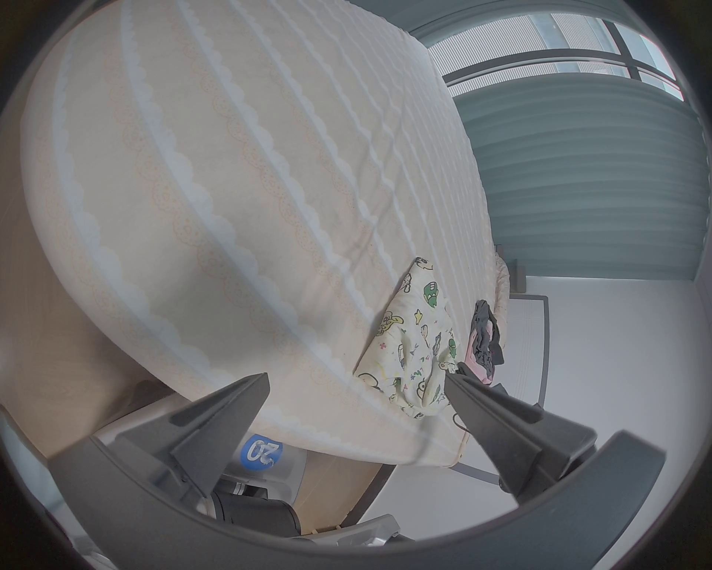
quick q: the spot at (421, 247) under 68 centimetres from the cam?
yes

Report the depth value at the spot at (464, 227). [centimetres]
about 58.9 centimetres

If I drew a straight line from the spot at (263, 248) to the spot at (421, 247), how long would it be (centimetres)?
about 28.0 centimetres

